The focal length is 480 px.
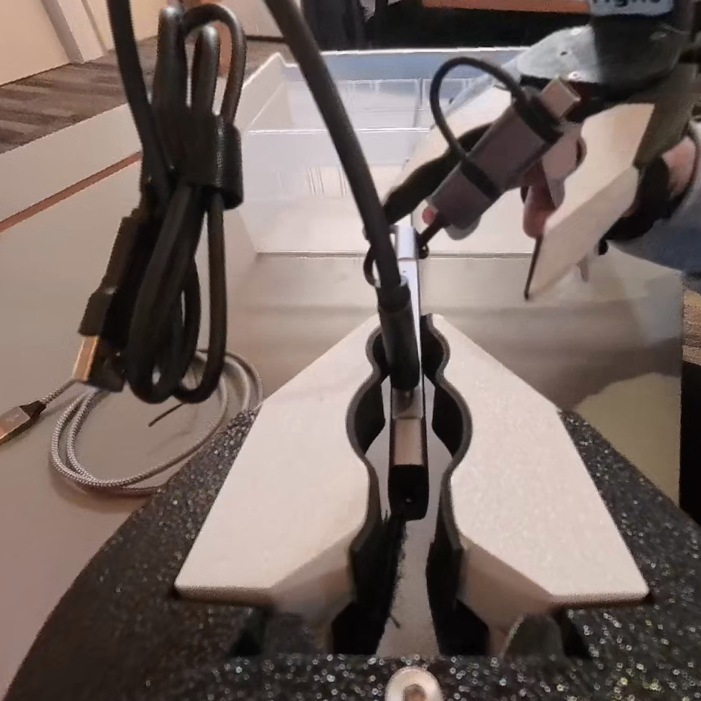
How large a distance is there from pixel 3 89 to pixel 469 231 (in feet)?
14.637

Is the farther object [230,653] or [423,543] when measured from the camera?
[423,543]

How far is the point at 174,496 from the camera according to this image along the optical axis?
0.080 metres

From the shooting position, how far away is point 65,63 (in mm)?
4070

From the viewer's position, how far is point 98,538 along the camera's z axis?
0.244 metres

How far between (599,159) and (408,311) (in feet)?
0.427

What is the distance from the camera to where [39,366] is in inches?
13.54

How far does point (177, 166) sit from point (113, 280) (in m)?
0.036

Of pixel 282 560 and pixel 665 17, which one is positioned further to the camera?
pixel 665 17

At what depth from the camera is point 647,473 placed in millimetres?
224

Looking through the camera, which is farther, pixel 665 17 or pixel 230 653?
pixel 665 17

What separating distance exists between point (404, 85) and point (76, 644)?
529mm

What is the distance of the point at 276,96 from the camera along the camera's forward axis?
0.486 m

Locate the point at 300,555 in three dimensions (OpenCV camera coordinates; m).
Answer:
(-0.006, 0.029, 0.068)

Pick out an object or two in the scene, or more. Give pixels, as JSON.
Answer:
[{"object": "braided cable", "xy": [135, 463]}]

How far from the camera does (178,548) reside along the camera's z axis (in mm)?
72

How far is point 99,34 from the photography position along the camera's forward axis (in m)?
4.161

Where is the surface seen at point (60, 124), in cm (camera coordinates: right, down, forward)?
(-160.9, -127.9, 303.0)
